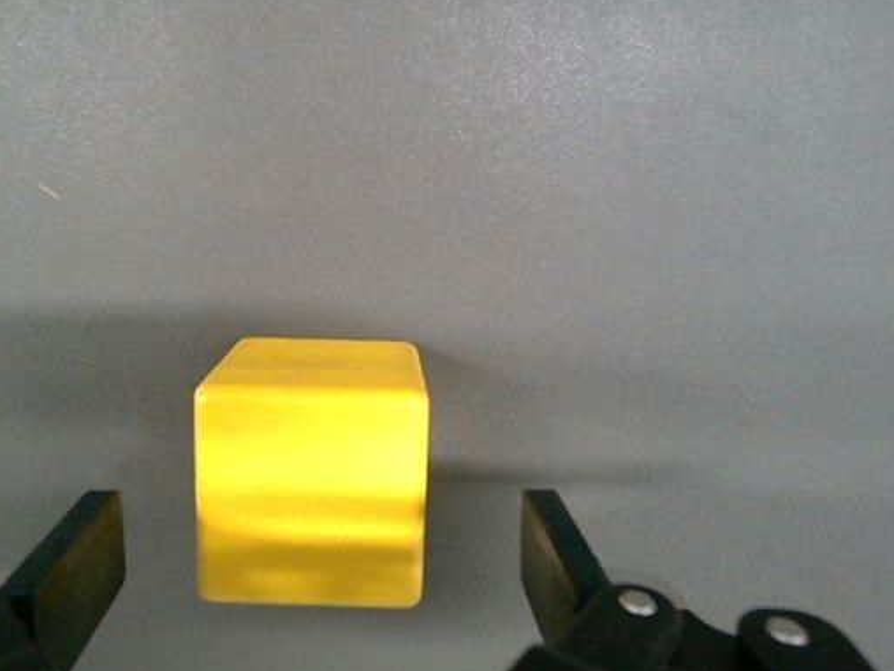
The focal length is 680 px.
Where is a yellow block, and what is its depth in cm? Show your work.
Position in the image: (310, 425)
Edges: (195, 469), (424, 475)
Size in the image = √((424 − 195)² + (475 − 469)²) = 229 px
Real size ≈ 4.7 cm
Distance = focal length × real size ÷ size in the image = 680 × 4.7 ÷ 229 = 14.0 cm
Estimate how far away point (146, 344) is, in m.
0.19
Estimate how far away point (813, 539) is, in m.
0.20
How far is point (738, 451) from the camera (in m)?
0.19
